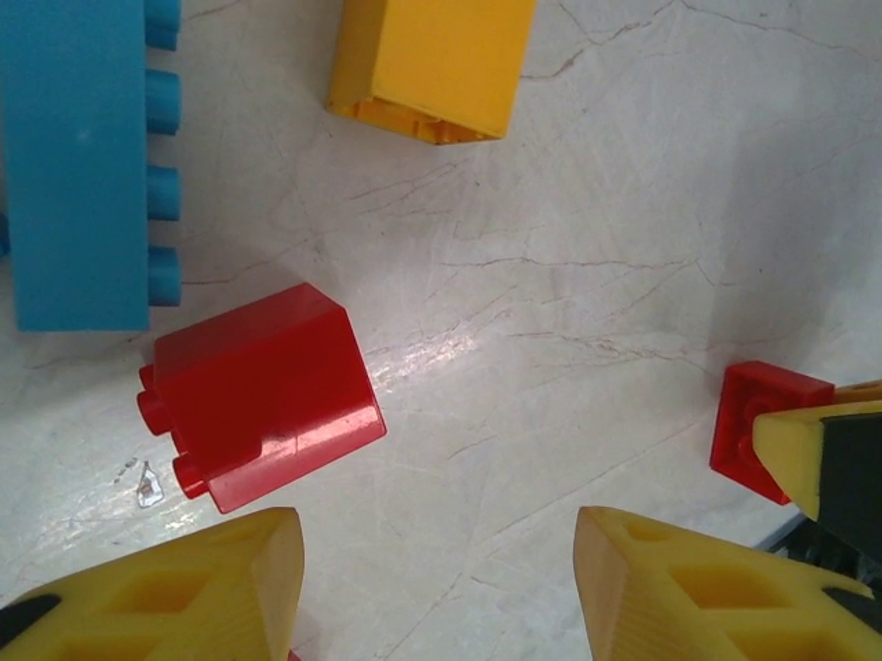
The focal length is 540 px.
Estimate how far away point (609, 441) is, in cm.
20.3
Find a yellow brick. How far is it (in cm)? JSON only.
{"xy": [434, 62], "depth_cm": 10.6}
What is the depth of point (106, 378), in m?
0.12
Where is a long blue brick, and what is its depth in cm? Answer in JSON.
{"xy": [76, 153], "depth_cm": 8.4}
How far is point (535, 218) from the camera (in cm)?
16.3
